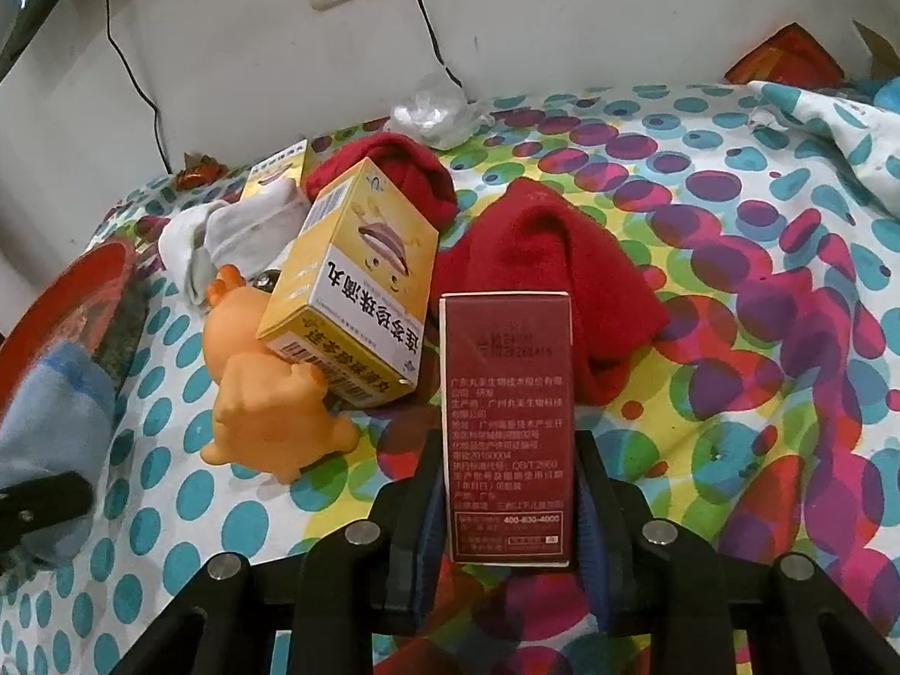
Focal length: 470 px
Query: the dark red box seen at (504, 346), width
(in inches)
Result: 1.1 inches
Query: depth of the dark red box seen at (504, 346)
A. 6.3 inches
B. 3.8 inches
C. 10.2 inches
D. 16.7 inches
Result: B
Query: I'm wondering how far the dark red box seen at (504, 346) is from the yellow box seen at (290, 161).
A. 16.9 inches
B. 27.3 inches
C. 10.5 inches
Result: C
